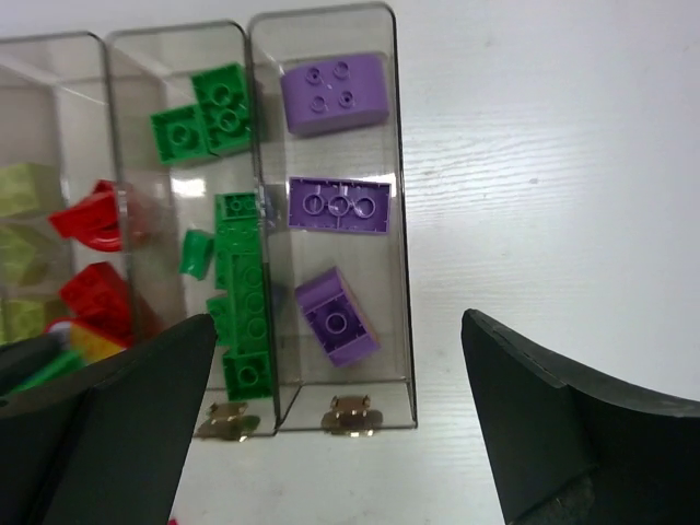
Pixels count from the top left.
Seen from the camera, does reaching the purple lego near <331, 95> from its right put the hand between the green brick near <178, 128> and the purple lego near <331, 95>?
no
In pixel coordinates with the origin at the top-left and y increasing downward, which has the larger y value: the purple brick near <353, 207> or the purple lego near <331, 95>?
the purple brick
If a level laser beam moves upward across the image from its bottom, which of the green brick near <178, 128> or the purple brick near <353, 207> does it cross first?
the purple brick
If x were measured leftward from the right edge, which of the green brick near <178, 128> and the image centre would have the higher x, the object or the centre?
the object
